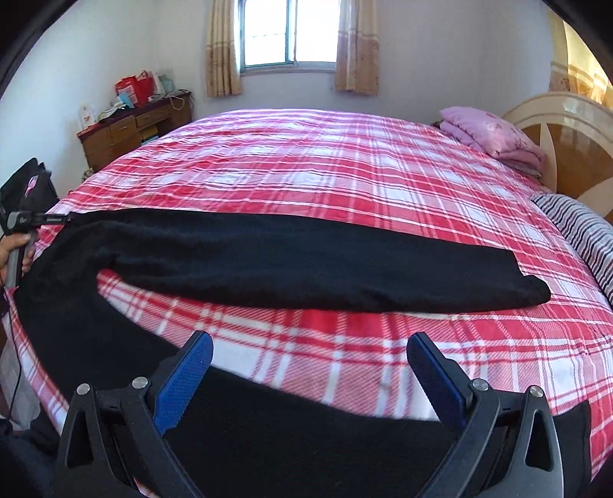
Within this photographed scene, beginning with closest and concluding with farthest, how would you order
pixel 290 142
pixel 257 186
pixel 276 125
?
1. pixel 257 186
2. pixel 290 142
3. pixel 276 125

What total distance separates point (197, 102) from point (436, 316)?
112.18 inches

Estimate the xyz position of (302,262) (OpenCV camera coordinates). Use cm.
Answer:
(-0.6, -0.1, 25.4)

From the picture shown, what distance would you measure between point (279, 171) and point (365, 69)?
5.983 feet

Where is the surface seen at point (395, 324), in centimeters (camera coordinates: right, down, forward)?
(7.7, 5.3, 19.2)

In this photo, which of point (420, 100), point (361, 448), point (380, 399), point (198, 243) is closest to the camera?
point (361, 448)

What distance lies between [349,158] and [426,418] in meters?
0.52

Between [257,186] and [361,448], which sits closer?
[361,448]

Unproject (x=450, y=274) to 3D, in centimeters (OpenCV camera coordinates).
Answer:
(16.6, 1.2, 24.0)

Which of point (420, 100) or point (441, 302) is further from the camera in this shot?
point (420, 100)

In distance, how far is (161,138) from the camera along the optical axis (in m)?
0.82

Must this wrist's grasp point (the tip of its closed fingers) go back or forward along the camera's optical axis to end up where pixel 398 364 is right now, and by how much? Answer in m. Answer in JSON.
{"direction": "forward", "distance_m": 0.028}

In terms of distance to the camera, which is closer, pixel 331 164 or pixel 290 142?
pixel 331 164

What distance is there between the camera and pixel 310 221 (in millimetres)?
311

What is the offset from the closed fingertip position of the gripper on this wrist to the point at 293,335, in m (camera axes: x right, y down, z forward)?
(-0.014, 0.023, 0.061)

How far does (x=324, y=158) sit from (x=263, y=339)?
1.419ft

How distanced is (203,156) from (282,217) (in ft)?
1.28

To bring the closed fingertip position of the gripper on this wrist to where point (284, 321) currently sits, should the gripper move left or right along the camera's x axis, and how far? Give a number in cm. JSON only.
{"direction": "left", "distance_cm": 2.2}

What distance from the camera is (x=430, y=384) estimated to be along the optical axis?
81mm

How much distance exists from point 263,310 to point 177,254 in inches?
5.60

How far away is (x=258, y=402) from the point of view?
14.7cm

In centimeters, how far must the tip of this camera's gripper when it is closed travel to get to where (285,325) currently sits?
7.3

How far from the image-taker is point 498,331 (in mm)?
166

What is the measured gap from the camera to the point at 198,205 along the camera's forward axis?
352 mm

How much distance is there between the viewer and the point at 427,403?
0.13m

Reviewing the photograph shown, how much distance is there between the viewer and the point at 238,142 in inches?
24.08

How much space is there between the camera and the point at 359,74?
1459 mm
